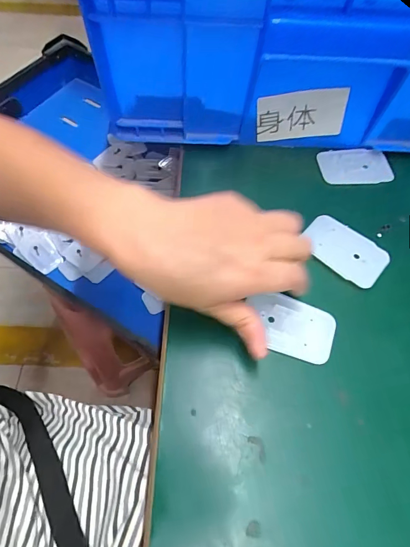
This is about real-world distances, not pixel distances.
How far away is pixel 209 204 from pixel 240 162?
0.634 ft

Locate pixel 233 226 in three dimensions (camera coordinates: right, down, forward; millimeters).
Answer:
(17, -29, 219)

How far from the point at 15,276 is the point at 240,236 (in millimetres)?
1077

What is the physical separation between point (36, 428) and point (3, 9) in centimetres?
274.3

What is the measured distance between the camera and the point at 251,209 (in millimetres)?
231

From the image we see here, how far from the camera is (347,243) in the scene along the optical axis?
30.2cm

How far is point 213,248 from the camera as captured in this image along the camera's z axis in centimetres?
21.1

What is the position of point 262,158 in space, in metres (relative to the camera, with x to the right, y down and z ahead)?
(0.063, -0.124, 0.390)

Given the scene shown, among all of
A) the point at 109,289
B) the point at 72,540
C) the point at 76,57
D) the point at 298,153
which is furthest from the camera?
the point at 76,57

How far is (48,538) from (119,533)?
0.060m

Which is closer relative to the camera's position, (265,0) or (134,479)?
(265,0)

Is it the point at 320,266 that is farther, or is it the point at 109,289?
the point at 109,289

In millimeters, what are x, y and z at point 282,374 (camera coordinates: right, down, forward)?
(54, 71, 253)

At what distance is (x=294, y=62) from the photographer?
27.5 cm

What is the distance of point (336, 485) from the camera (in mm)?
221

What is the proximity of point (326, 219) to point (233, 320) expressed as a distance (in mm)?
143

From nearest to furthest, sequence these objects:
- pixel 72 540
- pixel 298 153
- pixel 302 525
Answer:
pixel 302 525, pixel 72 540, pixel 298 153

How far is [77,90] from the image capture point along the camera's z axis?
0.818 meters

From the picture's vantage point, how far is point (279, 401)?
0.244 meters

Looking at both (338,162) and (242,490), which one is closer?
(242,490)

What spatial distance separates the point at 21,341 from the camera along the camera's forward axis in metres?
1.027

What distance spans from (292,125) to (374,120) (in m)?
0.075

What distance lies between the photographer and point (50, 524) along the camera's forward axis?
29.2cm
